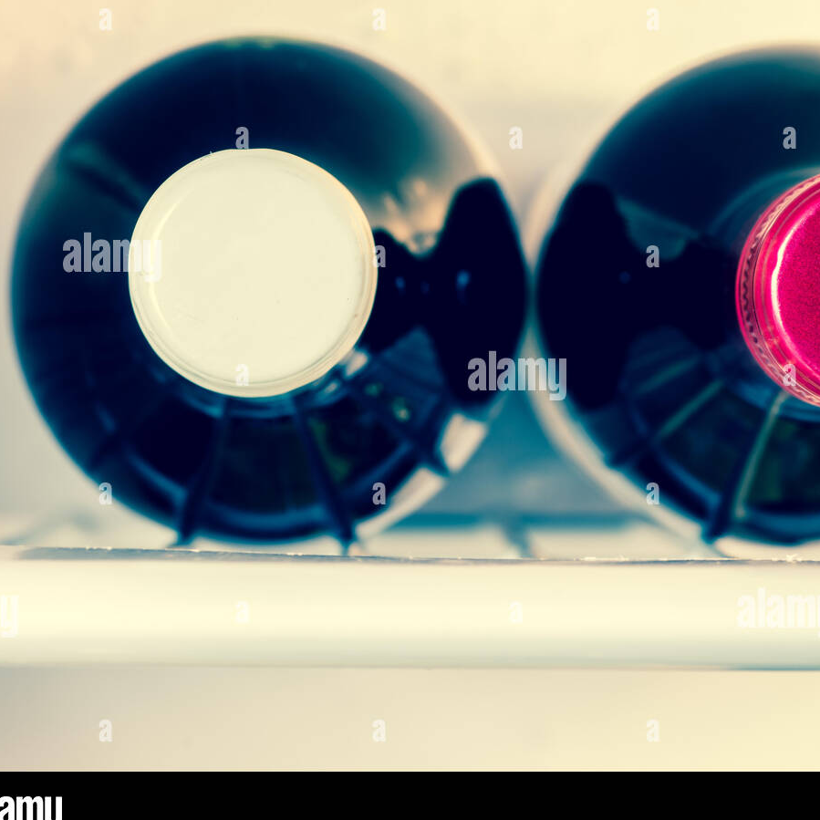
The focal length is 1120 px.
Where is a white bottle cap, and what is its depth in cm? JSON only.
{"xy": [253, 272], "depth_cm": 13.4}
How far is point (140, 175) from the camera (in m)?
0.16
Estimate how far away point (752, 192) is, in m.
0.16
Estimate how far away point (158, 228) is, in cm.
13.4
